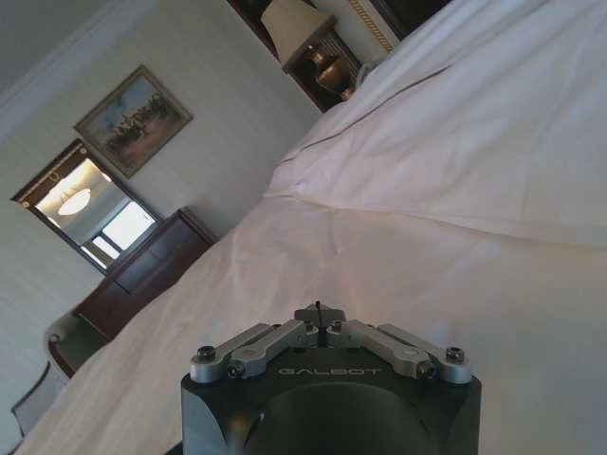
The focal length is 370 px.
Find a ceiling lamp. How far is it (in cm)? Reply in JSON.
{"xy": [77, 203], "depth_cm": 312.2}
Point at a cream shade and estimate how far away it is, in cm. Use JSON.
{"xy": [294, 23], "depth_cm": 205.2}
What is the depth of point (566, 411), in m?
0.151
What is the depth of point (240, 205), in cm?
343.4
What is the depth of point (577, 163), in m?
0.187
